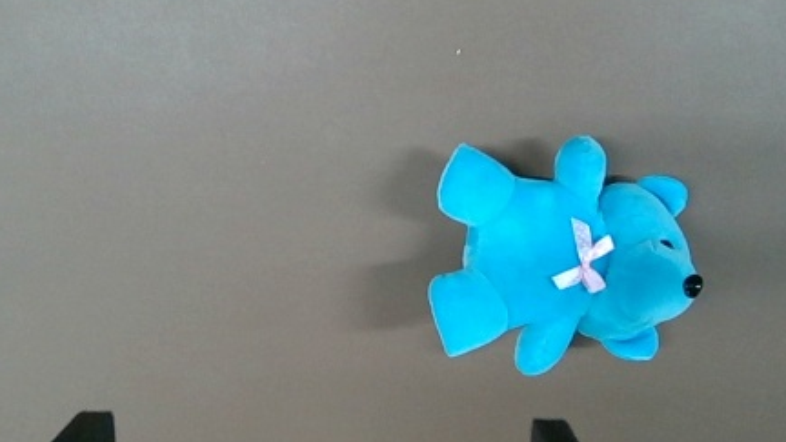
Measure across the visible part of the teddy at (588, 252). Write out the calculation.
Real size: about 16.6 cm
Edge pixels: (462, 262), (687, 245)
Size in the image = sqrt((687 - 462)^2 + (262 - 245)^2) = 226 px
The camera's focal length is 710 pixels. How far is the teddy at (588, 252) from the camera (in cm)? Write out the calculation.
Distance = focal length * real size / size in the image = 710 * 16.6 / 226 = 52.2 cm
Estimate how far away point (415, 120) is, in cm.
53.3
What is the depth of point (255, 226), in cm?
55.4
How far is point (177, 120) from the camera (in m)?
0.541
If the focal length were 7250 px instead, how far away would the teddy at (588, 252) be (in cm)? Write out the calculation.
Distance = focal length * real size / size in the image = 7250 * 16.6 / 226 = 532.5 cm
